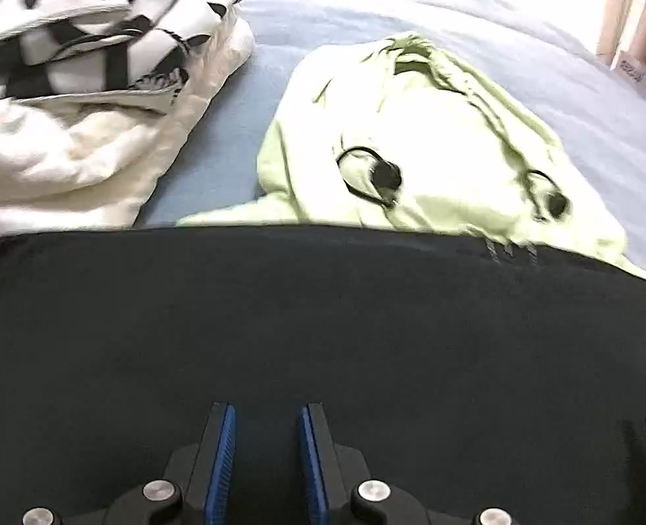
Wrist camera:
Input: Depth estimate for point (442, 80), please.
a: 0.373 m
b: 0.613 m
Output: a
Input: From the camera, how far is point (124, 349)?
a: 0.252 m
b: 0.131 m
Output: b
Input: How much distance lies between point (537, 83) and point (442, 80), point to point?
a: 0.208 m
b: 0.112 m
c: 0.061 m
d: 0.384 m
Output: a
